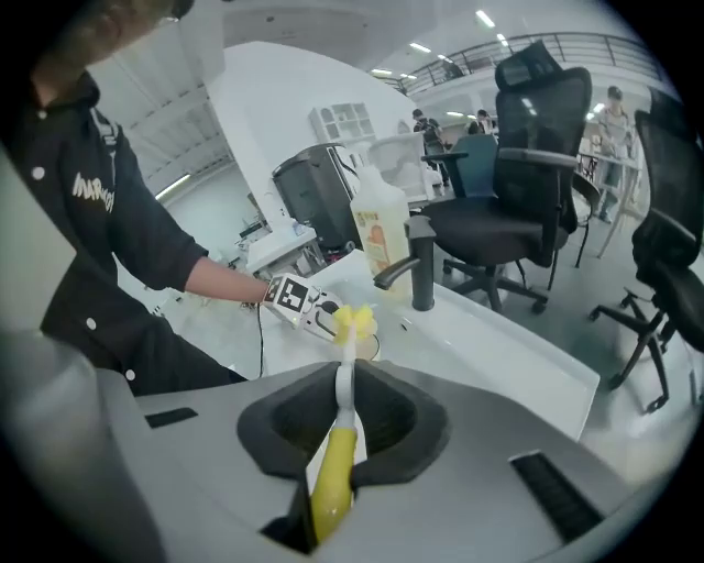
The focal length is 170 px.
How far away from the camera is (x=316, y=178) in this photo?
50.19 inches

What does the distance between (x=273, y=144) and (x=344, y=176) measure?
4.783 ft

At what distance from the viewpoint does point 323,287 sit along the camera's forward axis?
0.515m

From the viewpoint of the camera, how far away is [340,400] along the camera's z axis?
87 millimetres

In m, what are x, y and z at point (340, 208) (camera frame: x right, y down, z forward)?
(-0.095, -0.671, 1.501)

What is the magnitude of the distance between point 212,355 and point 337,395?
2163 mm

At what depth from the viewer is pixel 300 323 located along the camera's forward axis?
324 mm

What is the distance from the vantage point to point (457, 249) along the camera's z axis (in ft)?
1.603

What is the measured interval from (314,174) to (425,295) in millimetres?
1395

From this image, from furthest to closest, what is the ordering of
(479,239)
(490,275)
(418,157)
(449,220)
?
1. (418,157)
2. (490,275)
3. (449,220)
4. (479,239)

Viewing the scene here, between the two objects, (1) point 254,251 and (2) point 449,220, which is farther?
(1) point 254,251

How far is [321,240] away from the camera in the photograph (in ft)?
5.120

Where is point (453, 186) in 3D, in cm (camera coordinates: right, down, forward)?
(54.5, -49.0, 72.9)

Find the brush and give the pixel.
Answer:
[337, 473]

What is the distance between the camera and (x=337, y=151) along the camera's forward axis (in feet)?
4.342

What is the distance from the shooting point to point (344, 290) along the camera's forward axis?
50.7 cm

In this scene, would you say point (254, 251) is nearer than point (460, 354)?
No

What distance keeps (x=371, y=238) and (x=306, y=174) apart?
4.249 feet
